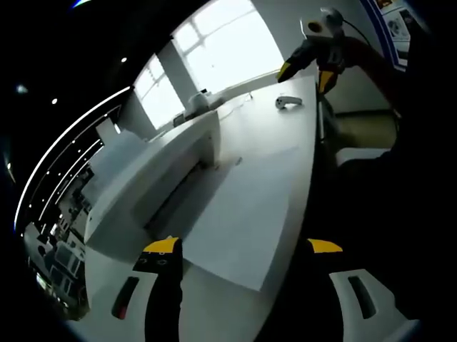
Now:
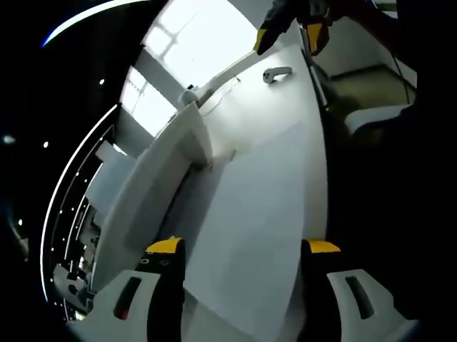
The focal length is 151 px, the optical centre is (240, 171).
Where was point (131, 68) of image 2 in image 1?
[154, 56]
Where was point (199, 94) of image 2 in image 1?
[210, 100]
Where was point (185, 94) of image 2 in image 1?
[197, 96]
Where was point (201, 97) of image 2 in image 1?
[212, 104]
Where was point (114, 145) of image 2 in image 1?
[115, 125]
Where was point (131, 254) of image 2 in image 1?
[134, 220]
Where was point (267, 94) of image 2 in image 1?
[275, 117]
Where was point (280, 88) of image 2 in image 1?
[288, 115]
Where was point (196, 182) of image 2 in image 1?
[200, 177]
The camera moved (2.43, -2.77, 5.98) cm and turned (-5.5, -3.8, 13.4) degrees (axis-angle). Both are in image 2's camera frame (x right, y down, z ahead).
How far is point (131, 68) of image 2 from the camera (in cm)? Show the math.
In image 1: (154, 56)
Lens distortion: too large to triangulate
Depth by eye ~ 216.4 cm
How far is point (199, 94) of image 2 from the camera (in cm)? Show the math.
In image 1: (210, 100)
Lens distortion: too large to triangulate
Depth by eye ~ 219.6 cm
